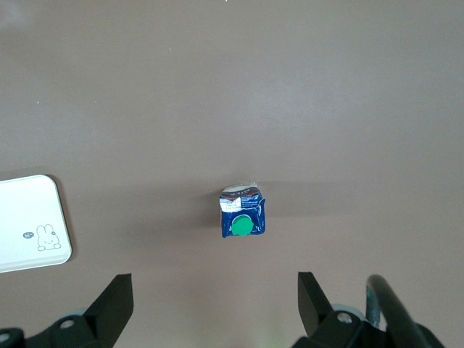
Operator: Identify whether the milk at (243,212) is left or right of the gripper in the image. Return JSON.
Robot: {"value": "right"}
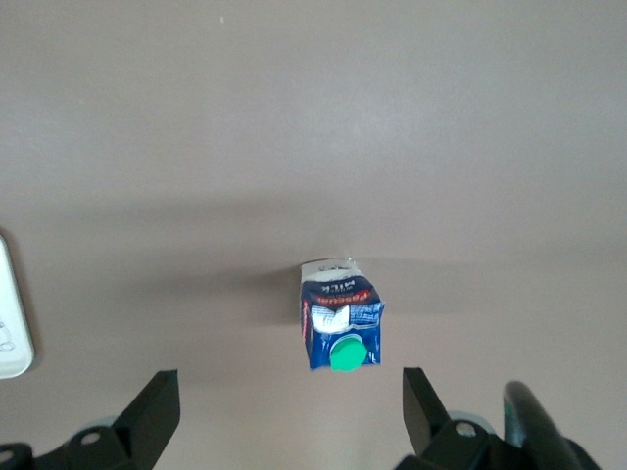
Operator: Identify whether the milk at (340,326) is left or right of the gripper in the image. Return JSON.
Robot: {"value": "right"}
